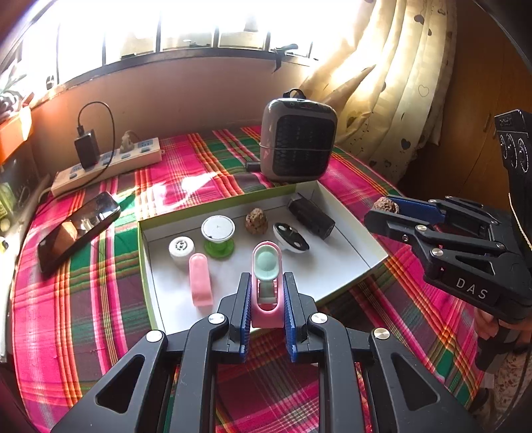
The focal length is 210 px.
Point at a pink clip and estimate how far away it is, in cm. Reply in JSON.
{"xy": [266, 314], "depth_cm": 9.6}
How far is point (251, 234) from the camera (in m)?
0.240
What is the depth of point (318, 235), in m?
0.250
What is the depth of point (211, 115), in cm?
46.0
